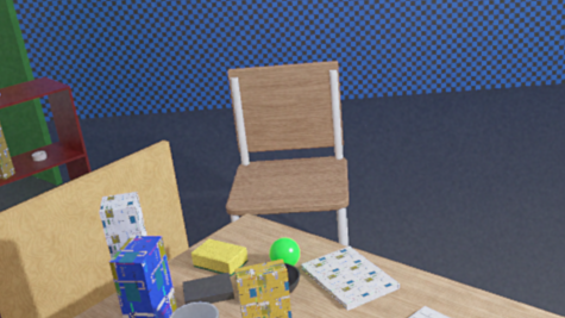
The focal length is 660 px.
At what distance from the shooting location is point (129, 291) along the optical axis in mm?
1213

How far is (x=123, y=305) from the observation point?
4.039 feet

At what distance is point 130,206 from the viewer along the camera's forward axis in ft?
4.205

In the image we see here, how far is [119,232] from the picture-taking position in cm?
129.7

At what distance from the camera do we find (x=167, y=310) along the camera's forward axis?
128.1cm

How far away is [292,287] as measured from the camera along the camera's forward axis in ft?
4.244

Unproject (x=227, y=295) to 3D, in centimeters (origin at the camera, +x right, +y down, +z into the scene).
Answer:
(-11.1, 27.9, 133.0)

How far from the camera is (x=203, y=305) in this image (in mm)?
1200

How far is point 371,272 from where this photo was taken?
1355mm

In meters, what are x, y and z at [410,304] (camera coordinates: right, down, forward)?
(0.248, 0.282, 1.261)

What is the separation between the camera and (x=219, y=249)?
4.767 feet

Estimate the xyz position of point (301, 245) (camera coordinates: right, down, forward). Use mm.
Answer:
(43, 201, 1504)
